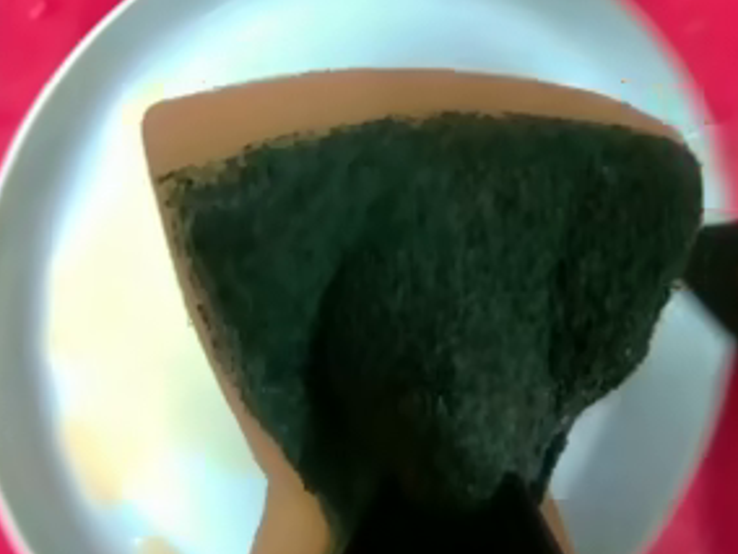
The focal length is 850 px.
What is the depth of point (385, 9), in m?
0.203
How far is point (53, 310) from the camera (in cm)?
17.9
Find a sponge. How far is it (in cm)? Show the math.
Position in the image: (435, 256)
Edge pixels: (222, 358), (685, 259)
Size in the image = √((685 - 222)² + (358 - 259)²) = 473 px
Physical size ≈ 5.1 cm
Depth = focal length · physical size / size in the image = 850 · 5.1 / 473 = 9.2 cm
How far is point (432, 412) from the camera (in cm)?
8.5
